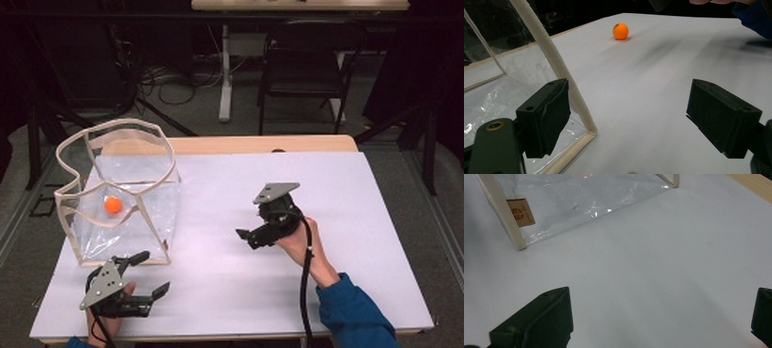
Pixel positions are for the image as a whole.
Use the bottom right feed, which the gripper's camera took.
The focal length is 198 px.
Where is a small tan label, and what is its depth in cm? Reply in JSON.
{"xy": [521, 212], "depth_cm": 20.7}
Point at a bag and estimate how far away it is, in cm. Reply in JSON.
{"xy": [566, 201], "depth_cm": 28.4}
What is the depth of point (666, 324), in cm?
19.6
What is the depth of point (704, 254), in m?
0.245
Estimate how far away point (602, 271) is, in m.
0.226
